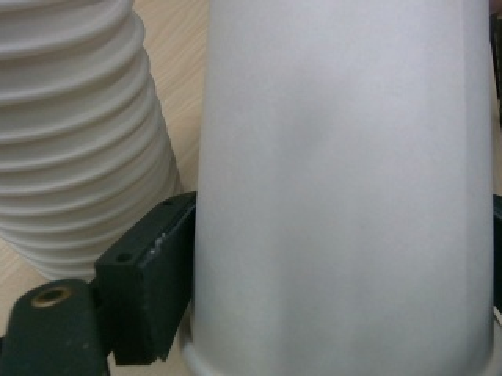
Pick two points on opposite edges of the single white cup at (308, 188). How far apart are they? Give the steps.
True size ≈ 6.0 cm
Endpoints: (198, 188), (491, 188)
Size in pixels = 491 - 198 = 293 px
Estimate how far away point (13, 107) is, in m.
0.098
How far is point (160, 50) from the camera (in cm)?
33.6
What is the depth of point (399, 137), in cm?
5.8
